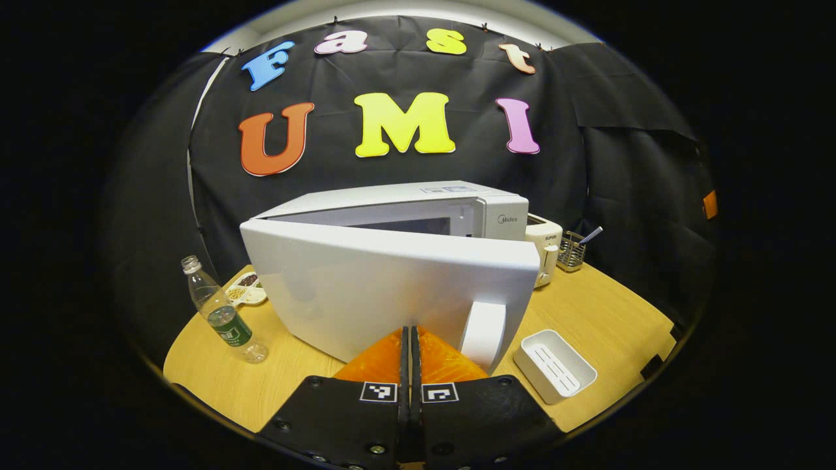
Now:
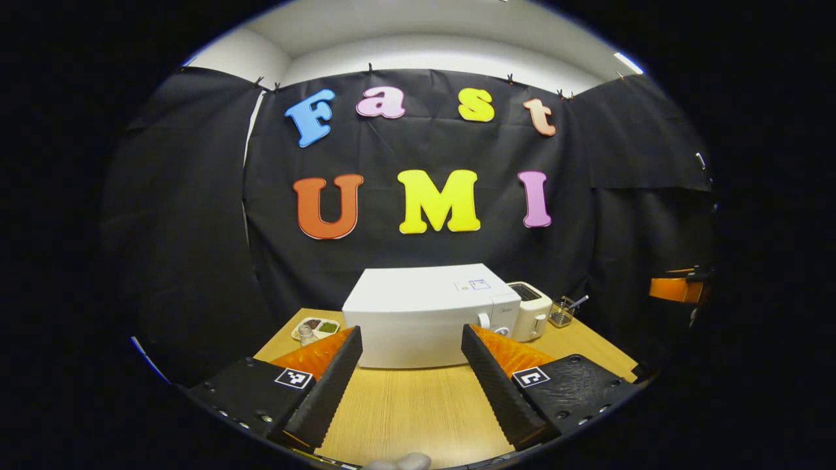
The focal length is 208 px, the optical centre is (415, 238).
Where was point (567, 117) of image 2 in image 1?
[546, 64]
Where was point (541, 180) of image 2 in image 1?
[523, 108]
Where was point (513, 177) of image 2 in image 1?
[490, 103]
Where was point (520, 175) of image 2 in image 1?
[498, 100]
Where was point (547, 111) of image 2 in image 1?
[525, 55]
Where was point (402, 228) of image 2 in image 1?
[359, 152]
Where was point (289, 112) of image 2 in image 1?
[245, 66]
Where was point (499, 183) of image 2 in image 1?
[474, 107]
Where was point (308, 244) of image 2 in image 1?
[252, 184]
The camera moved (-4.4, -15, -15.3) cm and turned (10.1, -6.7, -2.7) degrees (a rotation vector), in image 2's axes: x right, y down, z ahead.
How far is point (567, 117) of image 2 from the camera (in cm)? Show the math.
In image 1: (546, 64)
Lens distortion: too large to triangulate
Depth ≈ 67.9 cm
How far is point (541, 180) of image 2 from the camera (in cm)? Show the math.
In image 1: (523, 108)
Lens distortion: too large to triangulate
Depth ≈ 78.1 cm
